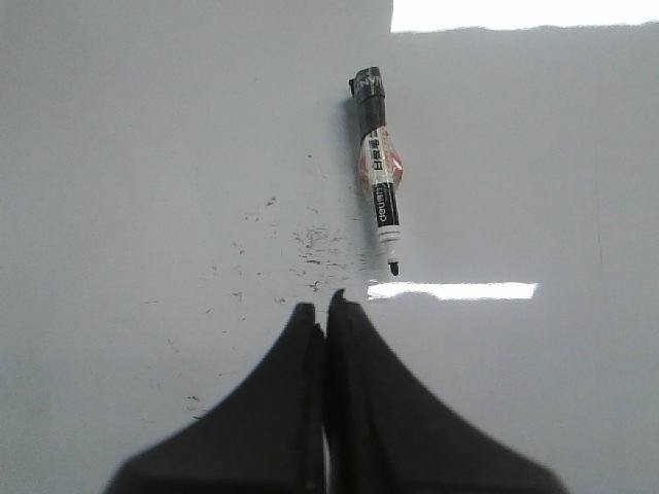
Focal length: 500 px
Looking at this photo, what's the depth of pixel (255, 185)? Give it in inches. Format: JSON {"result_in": 14}
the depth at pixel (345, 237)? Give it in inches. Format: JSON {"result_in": 13}
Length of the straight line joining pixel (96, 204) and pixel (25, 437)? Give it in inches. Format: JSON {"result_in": 6}
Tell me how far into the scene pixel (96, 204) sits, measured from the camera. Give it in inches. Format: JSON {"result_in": 13}
